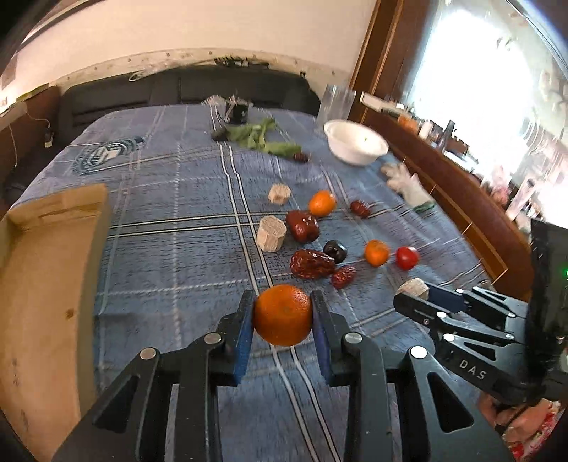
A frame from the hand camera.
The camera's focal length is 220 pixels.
With x increasing rightward in the image, would sorting the list [the dark brown fruit located at x=306, y=263, the red tomato located at x=407, y=255] by ascending x leave it unchanged? yes
Which side of the red tomato located at x=407, y=255, left or right, should a spoon go if it must sit between the red tomato located at x=407, y=255 and the dark brown fruit located at x=306, y=263 in the picture? left
If the blue checked cloth located at x=182, y=255 gets towed away from the middle of the image, which side goes last, right or left? right
